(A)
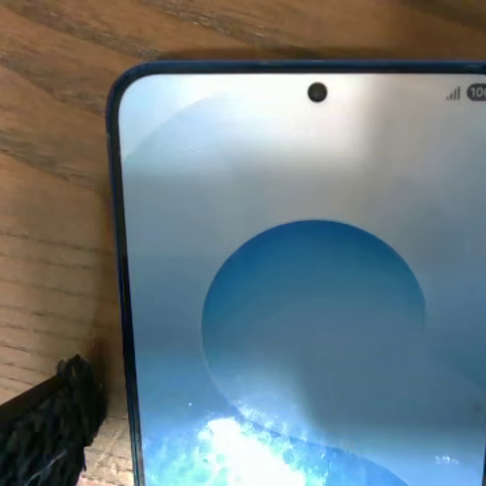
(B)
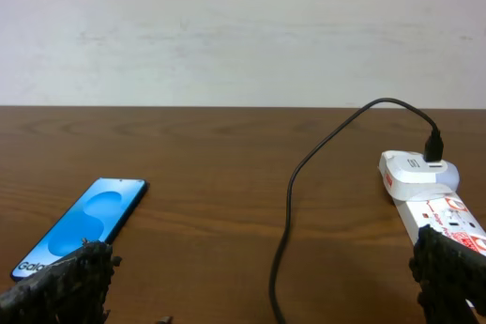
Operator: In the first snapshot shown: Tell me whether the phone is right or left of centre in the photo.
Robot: right
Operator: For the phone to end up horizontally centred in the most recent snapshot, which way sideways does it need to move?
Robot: right
